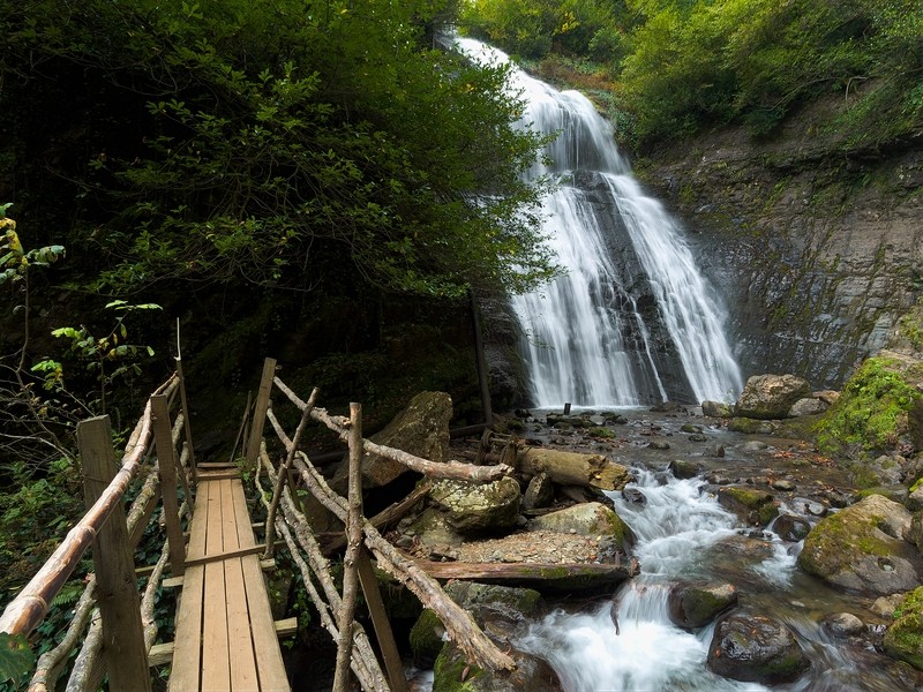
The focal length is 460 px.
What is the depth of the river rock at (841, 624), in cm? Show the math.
Edge pixels: (824, 627), (863, 622)
Actual size ≈ 33.3 cm
Size in the image = sqrt((863 - 824)^2 + (627 - 622)^2) = 39 px
Distance from the camera = focal length * actual size / size in the image = 460 * 33.3 / 39 = 392.8 cm
